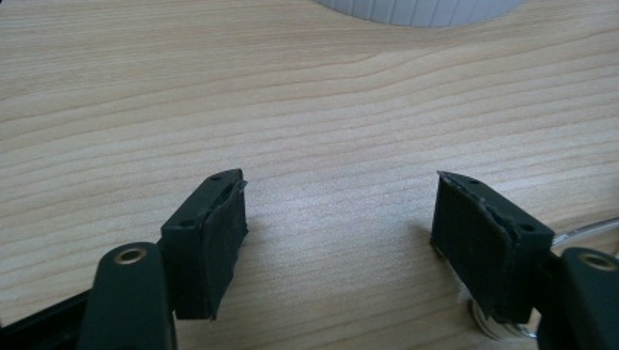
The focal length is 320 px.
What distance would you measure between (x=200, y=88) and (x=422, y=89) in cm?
9.8

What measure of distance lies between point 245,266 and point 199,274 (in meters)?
0.037

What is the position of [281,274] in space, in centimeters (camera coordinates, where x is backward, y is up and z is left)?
(-10.0, -3.1, 0.9)

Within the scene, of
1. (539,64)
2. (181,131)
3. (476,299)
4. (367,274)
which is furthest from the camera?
(539,64)

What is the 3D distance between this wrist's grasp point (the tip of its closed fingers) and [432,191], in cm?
3.5

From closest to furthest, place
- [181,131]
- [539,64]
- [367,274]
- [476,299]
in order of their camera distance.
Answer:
1. [476,299]
2. [367,274]
3. [181,131]
4. [539,64]

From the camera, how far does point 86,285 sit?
98 mm

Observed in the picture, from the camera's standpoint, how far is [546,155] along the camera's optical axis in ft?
0.404

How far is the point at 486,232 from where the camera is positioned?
0.229 feet

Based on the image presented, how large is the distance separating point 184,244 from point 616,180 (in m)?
0.150

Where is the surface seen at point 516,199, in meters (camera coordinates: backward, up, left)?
(-0.114, -0.009, -0.074)

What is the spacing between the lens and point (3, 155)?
0.121m

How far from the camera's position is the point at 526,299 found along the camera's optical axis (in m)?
0.066

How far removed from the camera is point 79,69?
14.5 centimetres

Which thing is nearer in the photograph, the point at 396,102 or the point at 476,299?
the point at 476,299

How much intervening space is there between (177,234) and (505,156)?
0.394 feet

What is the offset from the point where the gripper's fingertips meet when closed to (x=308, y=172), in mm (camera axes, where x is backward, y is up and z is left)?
(-5, 8, 10)

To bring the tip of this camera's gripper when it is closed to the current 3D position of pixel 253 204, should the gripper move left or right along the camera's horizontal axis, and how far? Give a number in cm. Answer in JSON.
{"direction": "left", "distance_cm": 2.9}

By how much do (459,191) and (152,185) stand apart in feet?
0.333

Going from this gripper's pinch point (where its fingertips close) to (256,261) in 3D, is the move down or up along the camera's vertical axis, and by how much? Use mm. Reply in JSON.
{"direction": "down", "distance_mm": 20}

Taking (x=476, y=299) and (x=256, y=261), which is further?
(x=256, y=261)

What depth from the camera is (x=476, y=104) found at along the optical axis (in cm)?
13.6

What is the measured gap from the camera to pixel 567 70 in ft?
0.482

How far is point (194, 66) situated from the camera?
14.7 centimetres

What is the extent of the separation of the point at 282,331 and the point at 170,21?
0.521 feet

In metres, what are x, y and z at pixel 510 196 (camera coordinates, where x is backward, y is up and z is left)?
(-0.114, -0.008, -0.073)

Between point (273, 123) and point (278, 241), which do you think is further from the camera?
point (273, 123)
